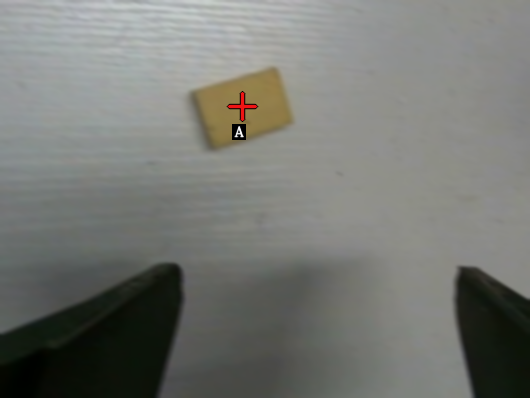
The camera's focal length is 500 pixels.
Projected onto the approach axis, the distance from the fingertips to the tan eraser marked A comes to 68 millimetres.
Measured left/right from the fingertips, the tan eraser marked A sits 29 millimetres to the left.
